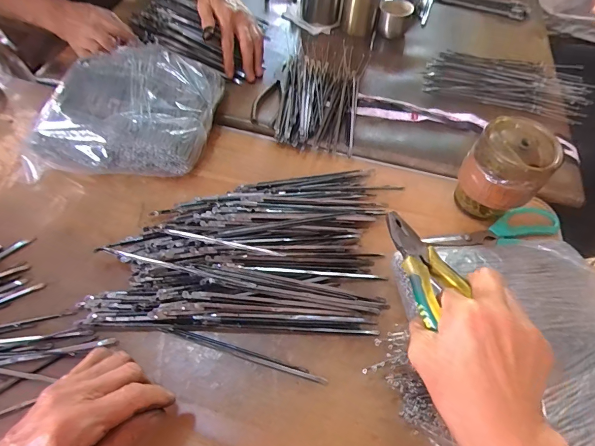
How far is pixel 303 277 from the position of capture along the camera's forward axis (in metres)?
0.38

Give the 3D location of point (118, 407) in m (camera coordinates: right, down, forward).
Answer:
(-0.122, 0.127, 0.237)

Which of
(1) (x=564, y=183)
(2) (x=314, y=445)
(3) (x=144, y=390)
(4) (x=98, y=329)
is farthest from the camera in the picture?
(1) (x=564, y=183)

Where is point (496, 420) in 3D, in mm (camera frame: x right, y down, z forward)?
(121, 120, 210)

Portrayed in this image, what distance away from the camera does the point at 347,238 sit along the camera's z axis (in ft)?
1.37

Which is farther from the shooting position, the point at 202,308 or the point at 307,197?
the point at 307,197

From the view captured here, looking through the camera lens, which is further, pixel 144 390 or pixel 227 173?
pixel 227 173

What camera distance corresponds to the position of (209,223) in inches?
15.43

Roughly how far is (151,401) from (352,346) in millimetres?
194

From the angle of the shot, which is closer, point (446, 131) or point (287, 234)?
point (287, 234)

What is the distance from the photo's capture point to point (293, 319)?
364 millimetres

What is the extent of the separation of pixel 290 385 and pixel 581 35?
1134 mm

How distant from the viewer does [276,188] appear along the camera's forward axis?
1.470ft

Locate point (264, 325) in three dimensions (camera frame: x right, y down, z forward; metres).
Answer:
(-0.034, 0.107, 0.359)

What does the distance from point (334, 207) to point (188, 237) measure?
0.590 ft

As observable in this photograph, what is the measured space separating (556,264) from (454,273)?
0.14m

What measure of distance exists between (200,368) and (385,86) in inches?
19.93

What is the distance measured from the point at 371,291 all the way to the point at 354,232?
7.4cm

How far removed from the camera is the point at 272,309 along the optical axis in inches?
14.21

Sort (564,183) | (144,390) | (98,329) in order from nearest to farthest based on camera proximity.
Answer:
(144,390) → (98,329) → (564,183)

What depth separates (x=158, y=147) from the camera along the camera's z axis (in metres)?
0.43

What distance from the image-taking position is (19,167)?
1.488 ft

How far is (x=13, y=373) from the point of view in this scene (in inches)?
12.65
